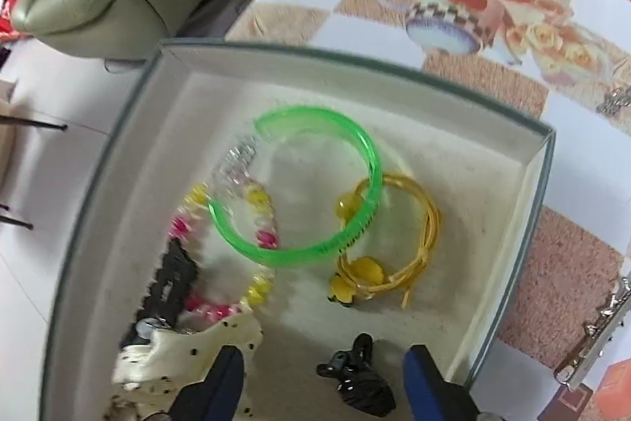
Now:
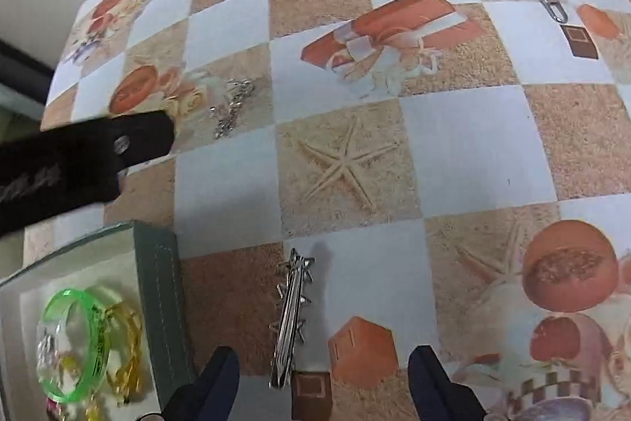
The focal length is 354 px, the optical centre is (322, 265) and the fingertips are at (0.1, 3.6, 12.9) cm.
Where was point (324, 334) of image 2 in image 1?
[611, 358]
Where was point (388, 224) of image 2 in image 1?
out of view
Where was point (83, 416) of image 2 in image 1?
[241, 280]
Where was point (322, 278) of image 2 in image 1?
out of view
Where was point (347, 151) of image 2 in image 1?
out of view
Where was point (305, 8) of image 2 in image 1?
out of view
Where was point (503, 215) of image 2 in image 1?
out of view
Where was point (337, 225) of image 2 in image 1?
out of view
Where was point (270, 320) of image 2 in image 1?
[584, 318]
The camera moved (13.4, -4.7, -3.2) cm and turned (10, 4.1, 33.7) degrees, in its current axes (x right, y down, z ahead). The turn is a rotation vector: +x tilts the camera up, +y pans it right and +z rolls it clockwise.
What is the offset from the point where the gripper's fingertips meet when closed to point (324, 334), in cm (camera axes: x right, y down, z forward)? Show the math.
In image 1: (611, 358)
Lens distortion: too large to triangulate
Estimated depth ≈ 15.9 cm
Right of the camera = (x - centre x) × depth / focal length = (324 - 322) × 15.9 / 354 = 0.1 cm
Down from the camera = (y - centre y) × depth / focal length = (334 - 265) × 15.9 / 354 = 3.1 cm
Offset = (right, down, depth) - fingertips = (0.1, 3.1, 15.9) - (0.1, 3.6, 12.9) = (0.0, -0.5, 3.0) cm
Would closing now pinch that exact spot? no
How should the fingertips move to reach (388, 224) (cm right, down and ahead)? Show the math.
In image 1: out of view, so can't triangulate
Estimated depth ≈ 15.6 cm
Right of the camera = (x - centre x) × depth / focal length = (388 - 322) × 15.6 / 354 = 2.9 cm
Down from the camera = (y - centre y) × depth / focal length = (224 - 265) × 15.6 / 354 = -1.8 cm
Offset = (right, down, depth) - fingertips = (2.9, -1.8, 15.6) - (0.1, 3.6, 12.9) = (2.8, -5.4, 2.7) cm
Would closing now pinch that exact spot? no
